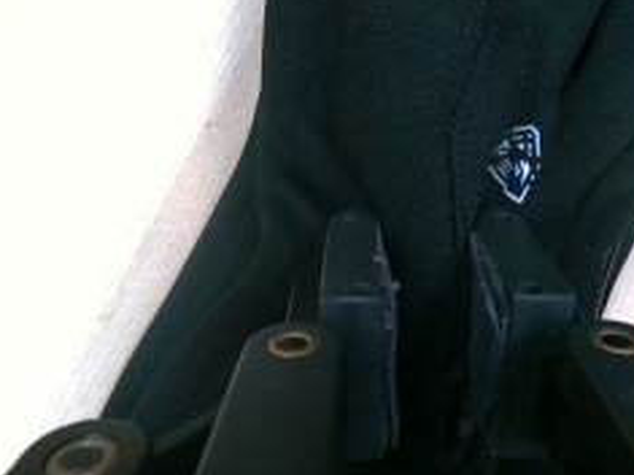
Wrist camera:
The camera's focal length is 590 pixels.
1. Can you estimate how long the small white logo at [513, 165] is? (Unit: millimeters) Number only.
13
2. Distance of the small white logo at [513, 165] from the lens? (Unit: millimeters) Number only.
102
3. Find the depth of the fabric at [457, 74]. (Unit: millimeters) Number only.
92
